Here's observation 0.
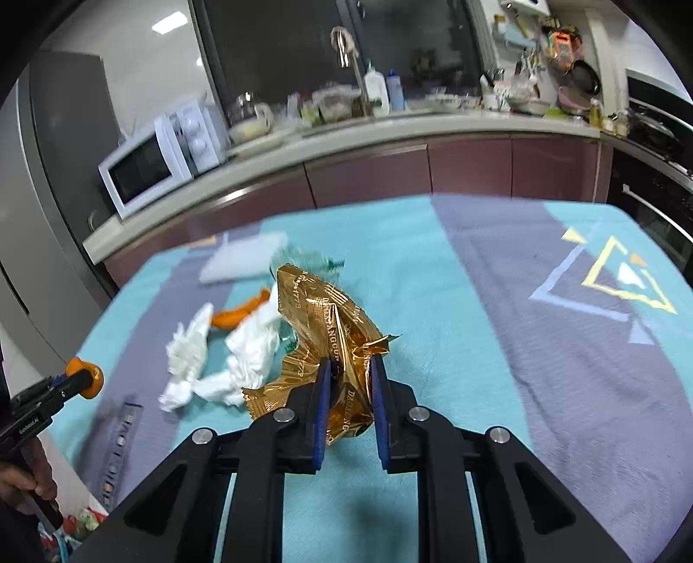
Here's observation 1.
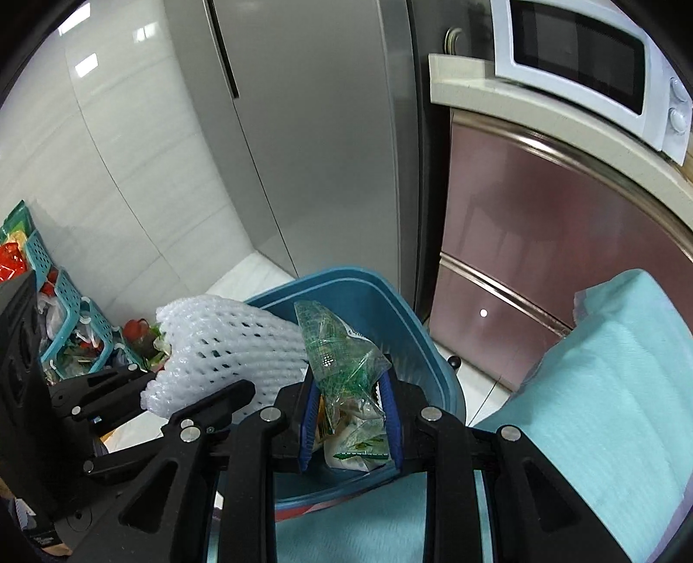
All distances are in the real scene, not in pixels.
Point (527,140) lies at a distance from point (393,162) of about 23.1 cm.
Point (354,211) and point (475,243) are 27.0 cm apart.
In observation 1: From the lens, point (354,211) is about 56.7 cm away.
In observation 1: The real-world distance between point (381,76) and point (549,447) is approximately 46.0 cm.
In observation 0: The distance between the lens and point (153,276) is 40.4 cm.
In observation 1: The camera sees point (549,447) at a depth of 9.1 cm.
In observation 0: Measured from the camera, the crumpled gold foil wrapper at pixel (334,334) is 11.2 cm away.
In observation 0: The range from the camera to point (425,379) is 16.4 cm.
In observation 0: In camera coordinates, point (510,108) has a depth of 84.7 cm.
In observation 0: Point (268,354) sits 18.1 cm from the camera.
